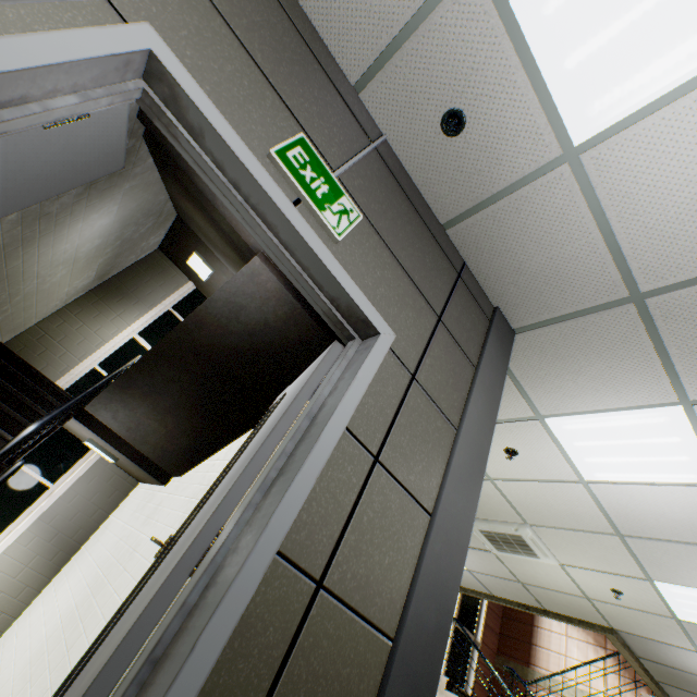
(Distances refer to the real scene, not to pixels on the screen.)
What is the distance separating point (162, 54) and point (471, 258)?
2.03 meters

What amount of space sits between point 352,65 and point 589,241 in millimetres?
1745

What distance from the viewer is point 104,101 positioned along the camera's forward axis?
4.05ft

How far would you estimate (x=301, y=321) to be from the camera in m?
3.69

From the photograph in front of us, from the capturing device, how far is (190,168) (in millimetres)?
3166

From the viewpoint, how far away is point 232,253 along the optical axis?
15.2ft

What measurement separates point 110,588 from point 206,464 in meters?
1.47

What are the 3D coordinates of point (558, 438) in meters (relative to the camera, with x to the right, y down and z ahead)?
(1.98, 0.85, 3.30)

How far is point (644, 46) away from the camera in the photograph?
151cm

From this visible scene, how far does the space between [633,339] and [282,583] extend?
262cm

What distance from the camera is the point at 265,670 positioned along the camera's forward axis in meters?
1.01

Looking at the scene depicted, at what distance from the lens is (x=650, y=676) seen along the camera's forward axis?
20.1 ft

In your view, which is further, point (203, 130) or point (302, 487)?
point (203, 130)

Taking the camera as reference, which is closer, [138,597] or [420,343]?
[138,597]

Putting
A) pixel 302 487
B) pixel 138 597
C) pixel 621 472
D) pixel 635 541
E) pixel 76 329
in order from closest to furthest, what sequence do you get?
pixel 302 487
pixel 138 597
pixel 621 472
pixel 635 541
pixel 76 329

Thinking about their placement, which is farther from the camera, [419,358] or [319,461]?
[419,358]

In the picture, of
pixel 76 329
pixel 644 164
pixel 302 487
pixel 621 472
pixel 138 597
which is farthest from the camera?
pixel 76 329

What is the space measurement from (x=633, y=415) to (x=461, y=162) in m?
2.38

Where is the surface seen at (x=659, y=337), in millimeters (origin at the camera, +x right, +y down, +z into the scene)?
(2049, -75, 2297)

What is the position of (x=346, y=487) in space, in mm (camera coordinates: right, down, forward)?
(-6, 541, 1357)

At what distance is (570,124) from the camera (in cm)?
178

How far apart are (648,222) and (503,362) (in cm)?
111

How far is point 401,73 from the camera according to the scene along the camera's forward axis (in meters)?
1.95
